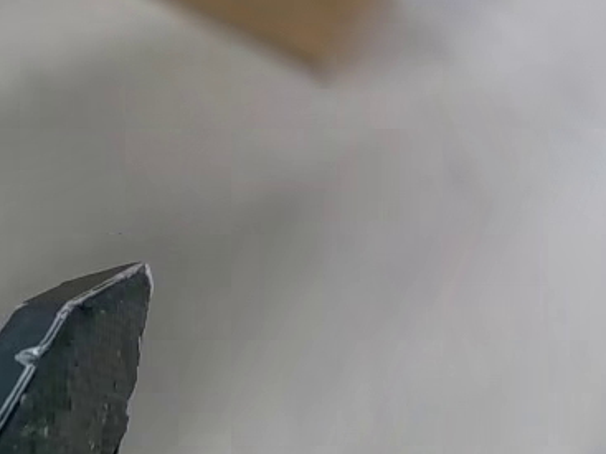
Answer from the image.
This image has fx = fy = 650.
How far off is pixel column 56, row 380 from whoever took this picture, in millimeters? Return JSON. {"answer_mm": 71}
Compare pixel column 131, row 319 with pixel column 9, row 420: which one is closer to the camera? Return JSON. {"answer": "pixel column 9, row 420"}
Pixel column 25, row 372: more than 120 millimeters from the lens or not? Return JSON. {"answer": false}
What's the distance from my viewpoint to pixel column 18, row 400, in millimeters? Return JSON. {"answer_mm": 64}
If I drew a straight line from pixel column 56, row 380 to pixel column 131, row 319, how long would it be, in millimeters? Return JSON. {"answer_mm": 24}
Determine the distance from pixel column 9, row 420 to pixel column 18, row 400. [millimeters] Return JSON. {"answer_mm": 2}
